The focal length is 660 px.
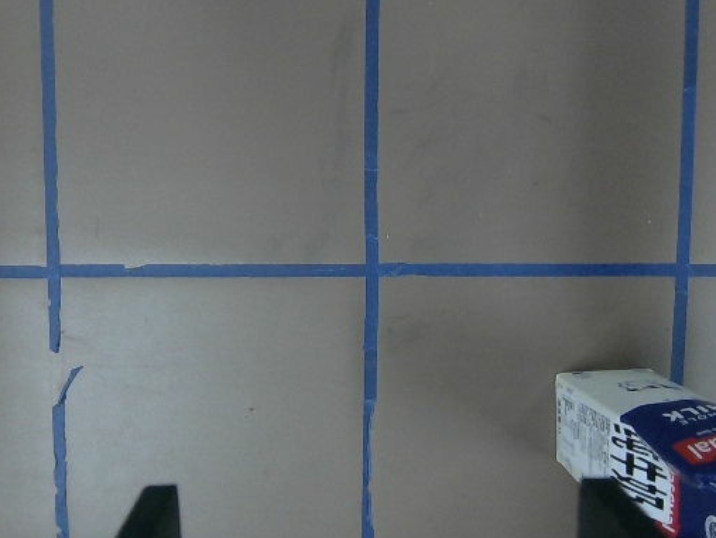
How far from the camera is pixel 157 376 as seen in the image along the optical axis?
505 millimetres

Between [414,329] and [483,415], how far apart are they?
0.087 meters

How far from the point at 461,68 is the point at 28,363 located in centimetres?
39.9

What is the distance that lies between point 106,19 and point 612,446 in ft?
1.499

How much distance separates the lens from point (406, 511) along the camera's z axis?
52.4cm

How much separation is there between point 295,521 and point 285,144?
0.295m

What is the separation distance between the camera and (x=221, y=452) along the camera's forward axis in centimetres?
51.3

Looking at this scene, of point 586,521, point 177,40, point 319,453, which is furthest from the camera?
point 319,453

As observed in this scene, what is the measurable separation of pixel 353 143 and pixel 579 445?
0.889 feet

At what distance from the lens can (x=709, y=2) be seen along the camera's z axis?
0.489 m

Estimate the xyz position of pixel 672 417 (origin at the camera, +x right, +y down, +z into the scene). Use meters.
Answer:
(0.182, 0.086, 0.391)

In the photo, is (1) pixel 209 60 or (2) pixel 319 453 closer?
(1) pixel 209 60

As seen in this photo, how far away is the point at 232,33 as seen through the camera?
47.8 cm

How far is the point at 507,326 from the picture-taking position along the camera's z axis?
1.678ft

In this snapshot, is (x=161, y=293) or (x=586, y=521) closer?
(x=586, y=521)

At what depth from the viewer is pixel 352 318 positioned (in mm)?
506

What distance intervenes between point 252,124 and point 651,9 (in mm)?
306

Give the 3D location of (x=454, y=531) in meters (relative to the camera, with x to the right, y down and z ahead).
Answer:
(0.076, 0.208, 0.528)

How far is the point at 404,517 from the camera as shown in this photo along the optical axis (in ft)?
1.722

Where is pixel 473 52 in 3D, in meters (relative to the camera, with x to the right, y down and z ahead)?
(0.085, -0.159, 0.487)

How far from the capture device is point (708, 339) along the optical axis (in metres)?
0.519

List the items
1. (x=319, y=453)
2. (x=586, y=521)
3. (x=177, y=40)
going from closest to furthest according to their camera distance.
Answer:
1. (x=586, y=521)
2. (x=177, y=40)
3. (x=319, y=453)
